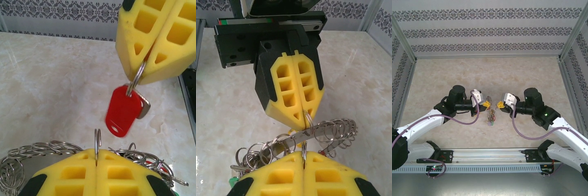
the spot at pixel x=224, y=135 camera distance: 33.9 centimetres
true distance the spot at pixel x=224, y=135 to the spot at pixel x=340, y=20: 72.4 centimetres
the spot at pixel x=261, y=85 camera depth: 13.5 centimetres
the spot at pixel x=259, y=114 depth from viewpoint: 38.2 centimetres
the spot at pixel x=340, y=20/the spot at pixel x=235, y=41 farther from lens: the spot at pixel x=340, y=20
